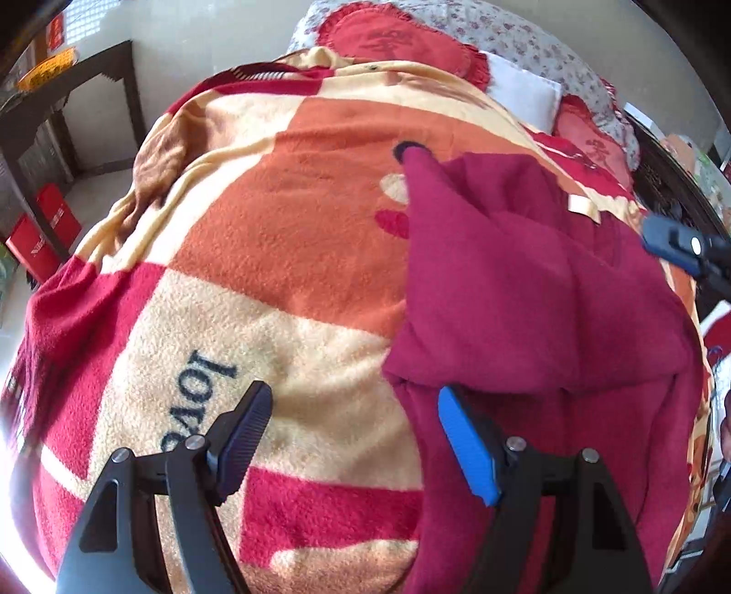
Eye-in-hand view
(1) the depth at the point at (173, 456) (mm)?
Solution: about 63 mm
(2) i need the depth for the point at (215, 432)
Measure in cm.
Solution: about 8 cm
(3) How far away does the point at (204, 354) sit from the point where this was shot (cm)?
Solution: about 12 cm
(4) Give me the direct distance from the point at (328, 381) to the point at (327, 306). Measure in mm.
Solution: about 39 mm
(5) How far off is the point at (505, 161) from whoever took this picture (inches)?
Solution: about 7 in
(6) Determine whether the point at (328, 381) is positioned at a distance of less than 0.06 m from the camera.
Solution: no
